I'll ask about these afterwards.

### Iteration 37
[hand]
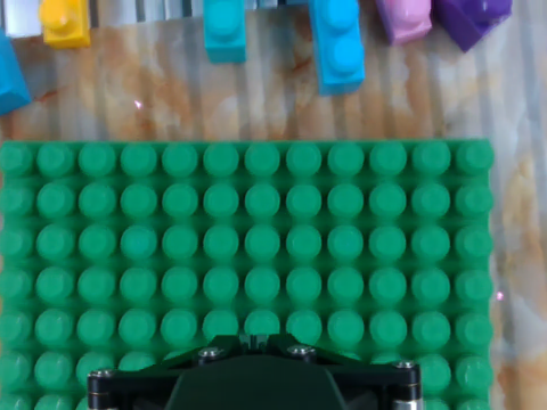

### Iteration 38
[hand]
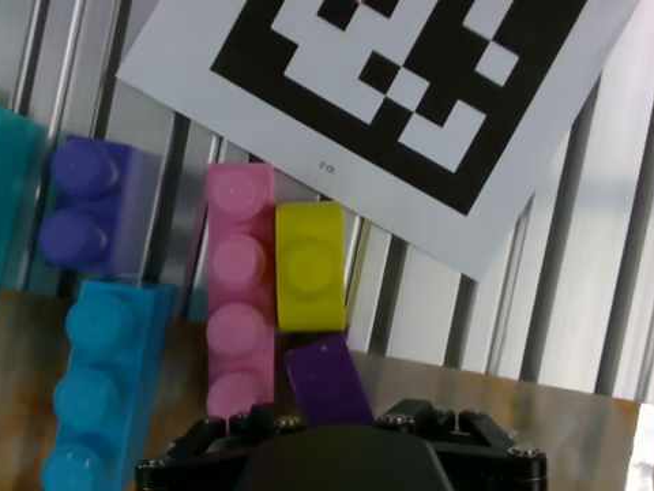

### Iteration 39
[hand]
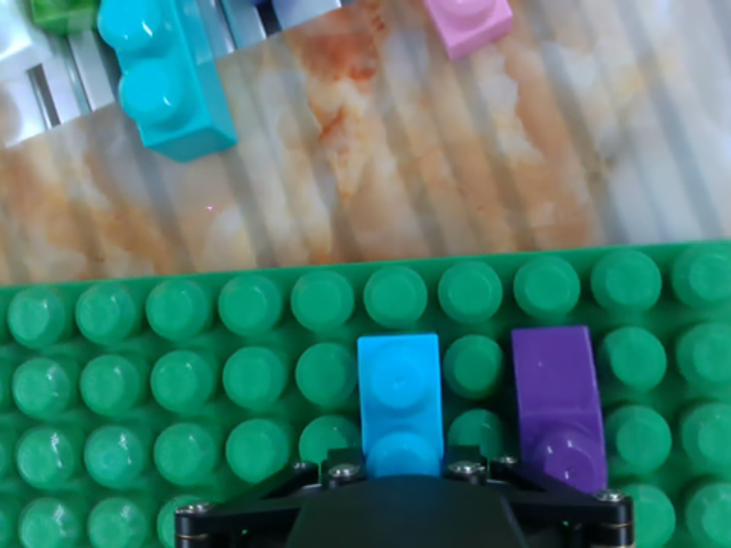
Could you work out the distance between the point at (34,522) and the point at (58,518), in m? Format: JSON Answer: {"answer_m": 0.008}
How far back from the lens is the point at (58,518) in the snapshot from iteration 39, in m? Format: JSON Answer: {"answer_m": 0.231}
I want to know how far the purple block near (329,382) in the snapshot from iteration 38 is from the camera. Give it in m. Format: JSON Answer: {"answer_m": 0.283}
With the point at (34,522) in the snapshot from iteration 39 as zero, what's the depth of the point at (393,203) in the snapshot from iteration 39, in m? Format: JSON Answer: {"answer_m": 0.099}
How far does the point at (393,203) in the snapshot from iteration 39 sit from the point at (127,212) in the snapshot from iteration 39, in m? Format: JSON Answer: {"answer_m": 0.132}
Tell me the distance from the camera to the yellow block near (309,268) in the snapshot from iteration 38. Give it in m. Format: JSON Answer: {"answer_m": 0.264}
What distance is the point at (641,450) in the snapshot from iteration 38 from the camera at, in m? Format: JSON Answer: {"answer_m": 0.318}
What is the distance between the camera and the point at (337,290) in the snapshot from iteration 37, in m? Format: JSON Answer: {"answer_m": 0.390}
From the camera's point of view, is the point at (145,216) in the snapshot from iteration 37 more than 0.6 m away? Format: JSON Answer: {"answer": false}
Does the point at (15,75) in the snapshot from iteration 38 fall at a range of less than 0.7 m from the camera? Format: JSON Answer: {"answer": true}
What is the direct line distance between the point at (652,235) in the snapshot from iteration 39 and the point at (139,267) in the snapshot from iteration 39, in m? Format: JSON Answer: {"answer_m": 0.247}
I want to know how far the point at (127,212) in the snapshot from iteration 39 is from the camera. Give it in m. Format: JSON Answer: {"answer_m": 0.349}
